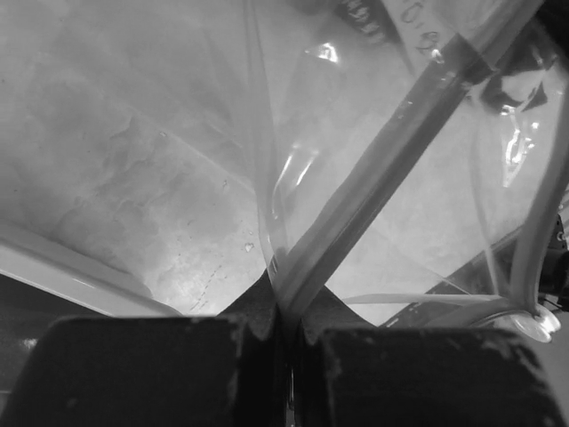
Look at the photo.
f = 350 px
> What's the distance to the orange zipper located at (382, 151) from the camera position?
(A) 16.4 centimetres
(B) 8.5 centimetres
(B)
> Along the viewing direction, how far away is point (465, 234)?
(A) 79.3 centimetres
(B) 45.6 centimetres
(B)
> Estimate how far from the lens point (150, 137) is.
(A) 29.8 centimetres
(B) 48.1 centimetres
(A)
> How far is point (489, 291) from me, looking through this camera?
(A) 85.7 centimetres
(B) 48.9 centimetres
(B)
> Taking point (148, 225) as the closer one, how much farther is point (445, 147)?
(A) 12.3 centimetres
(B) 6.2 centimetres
(A)
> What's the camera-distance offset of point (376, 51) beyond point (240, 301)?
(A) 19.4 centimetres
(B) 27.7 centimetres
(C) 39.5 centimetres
(B)
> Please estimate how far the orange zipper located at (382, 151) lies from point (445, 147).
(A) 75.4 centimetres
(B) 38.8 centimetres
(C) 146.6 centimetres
(B)
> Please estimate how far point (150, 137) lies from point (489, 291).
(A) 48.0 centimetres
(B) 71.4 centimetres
(A)
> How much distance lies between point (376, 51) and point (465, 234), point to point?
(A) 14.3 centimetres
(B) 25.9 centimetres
(B)
